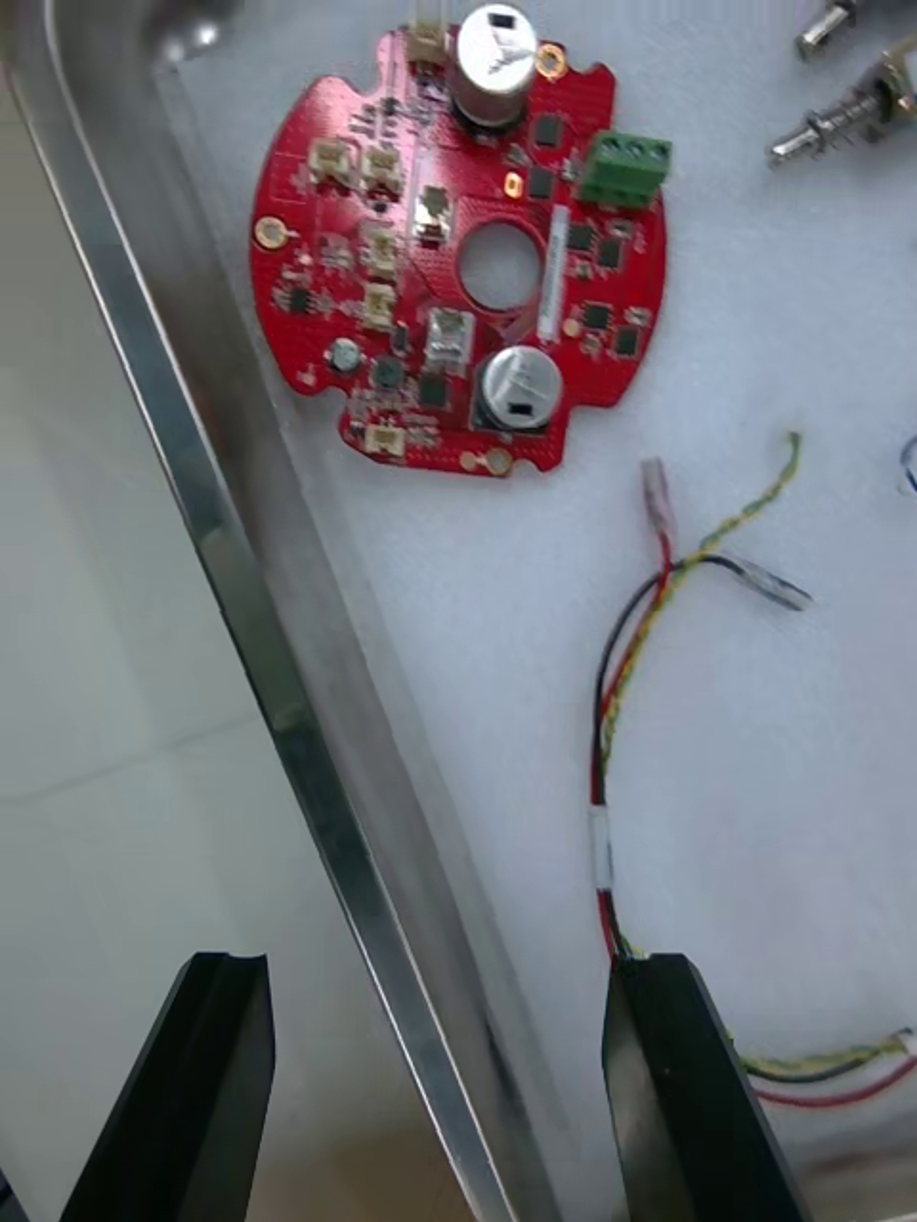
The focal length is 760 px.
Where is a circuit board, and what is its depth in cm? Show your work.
Position in the image: (358, 235)
Endpoints: (253, 230), (663, 276)
Apparent size = sqrt((663 - 253)**2 + (276 - 230)**2) = 413 px
Physical size ~ 8.9 cm
Distance = focal length * physical size / apparent size = 760 * 8.9 / 413 = 16.4 cm
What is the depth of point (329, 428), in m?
0.179
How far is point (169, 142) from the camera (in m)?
0.169
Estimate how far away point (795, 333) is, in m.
0.168
